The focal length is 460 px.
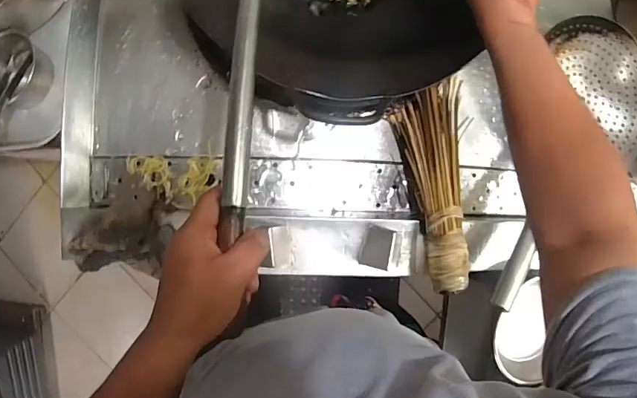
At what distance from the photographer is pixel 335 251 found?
0.62 meters

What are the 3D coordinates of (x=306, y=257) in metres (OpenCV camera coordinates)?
(-0.016, 0.079, 0.614)

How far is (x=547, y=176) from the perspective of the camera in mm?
337

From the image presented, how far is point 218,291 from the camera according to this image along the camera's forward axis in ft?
1.07

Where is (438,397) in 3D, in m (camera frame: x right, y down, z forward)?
(0.076, 0.123, 0.258)

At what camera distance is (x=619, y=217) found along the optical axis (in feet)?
0.98

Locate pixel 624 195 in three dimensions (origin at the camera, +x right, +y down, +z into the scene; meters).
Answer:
(0.244, -0.005, 0.305)

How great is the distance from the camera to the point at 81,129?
60.9 centimetres

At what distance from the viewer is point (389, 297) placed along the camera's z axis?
1383mm

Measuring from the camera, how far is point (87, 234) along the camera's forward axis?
1.848 feet

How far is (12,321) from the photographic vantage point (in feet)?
3.84

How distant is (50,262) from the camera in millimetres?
1292
